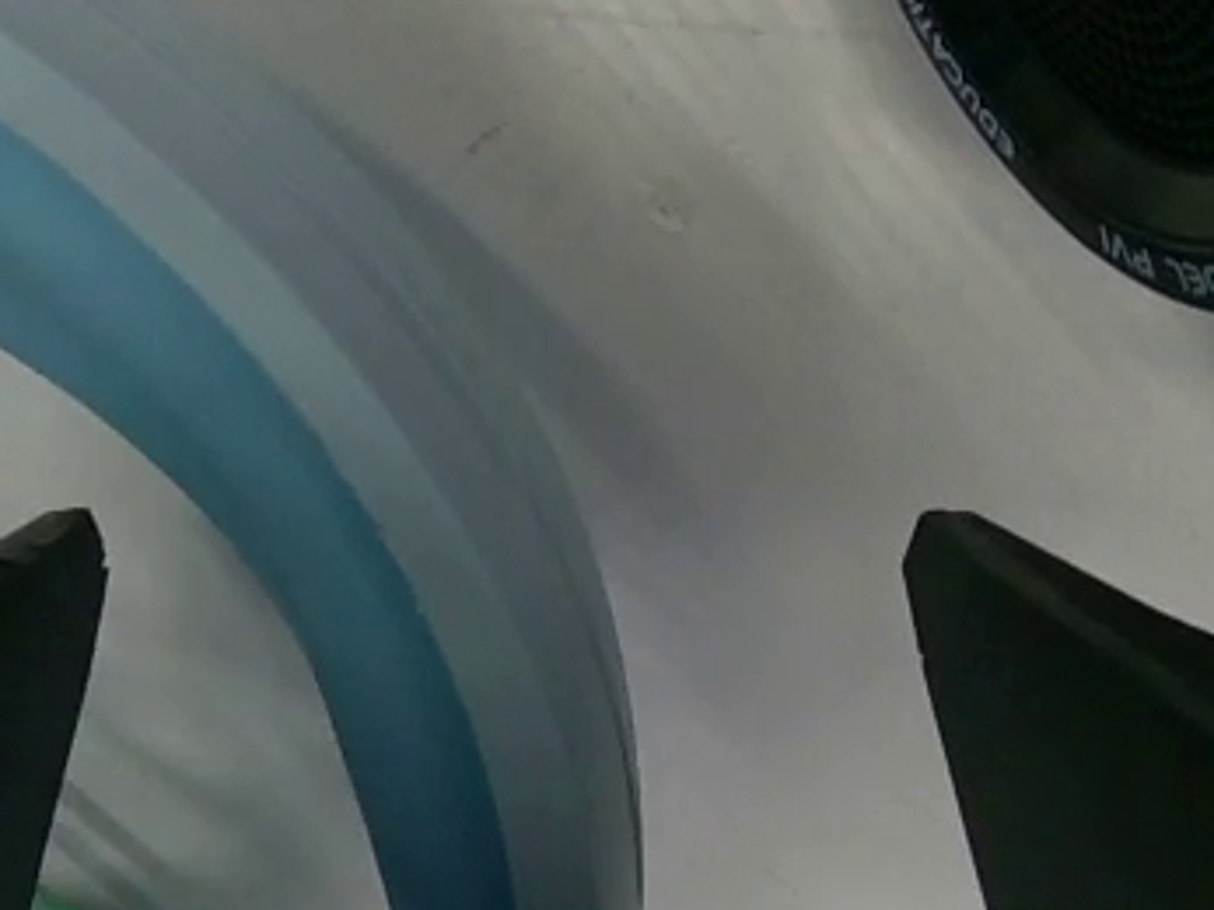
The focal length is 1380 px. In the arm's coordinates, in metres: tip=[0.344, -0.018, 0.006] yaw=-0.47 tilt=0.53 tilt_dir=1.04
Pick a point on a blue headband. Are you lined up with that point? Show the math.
Blue headband: pixel (78, 250)
Where the gripper would land: (495, 544)
Error right in the image ≈ -0.033 m
Error up in the image ≈ 0.040 m
Image right, in the arm's axes = (cos(yaw), sin(yaw)) = (cos(-0.47), sin(-0.47)) = (0.892, -0.453)
Image up, in the arm's axes = (-sin(yaw), cos(yaw)) = (0.453, 0.892)
Move = error right × image right + error up × image up = -0.033 × (0.892, -0.453) + 0.040 × (0.453, 0.892) = (-0.011, 0.051) m
Goal = tip + move = (0.344, -0.018) + (-0.011, 0.051) = (0.333, 0.033) m
Length of the move = √((-0.011)² + 0.051²) = 0.052 m
Lined up (within 0.02 m)? 0.052 ≥ 0.02, so no
